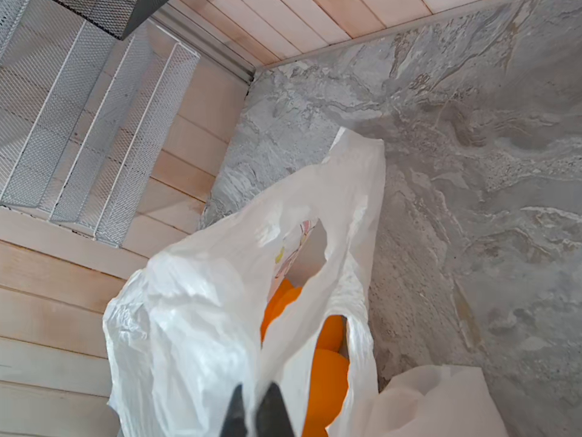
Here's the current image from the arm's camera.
Depth comparison of point (57, 340) and point (405, 34): the farther is point (57, 340).
Measured from the camera, point (431, 25) is 46.6cm away.
Of point (159, 48) and point (569, 353), the one in front from the camera's view is point (569, 353).
